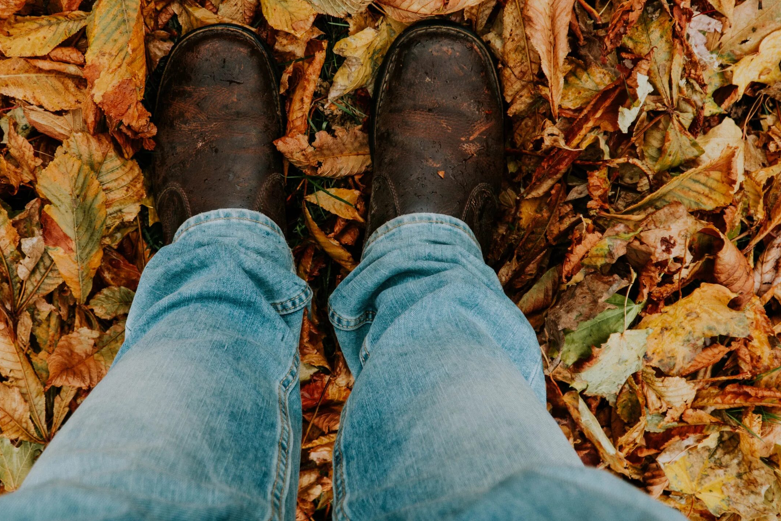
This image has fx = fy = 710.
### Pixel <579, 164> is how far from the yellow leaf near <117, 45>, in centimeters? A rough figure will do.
36

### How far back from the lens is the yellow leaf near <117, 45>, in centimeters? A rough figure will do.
52

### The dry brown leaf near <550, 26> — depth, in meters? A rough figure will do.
0.53

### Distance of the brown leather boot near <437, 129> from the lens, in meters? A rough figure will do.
0.59

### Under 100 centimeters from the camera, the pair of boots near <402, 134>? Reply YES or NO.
YES.

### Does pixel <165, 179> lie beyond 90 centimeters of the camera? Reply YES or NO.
NO.

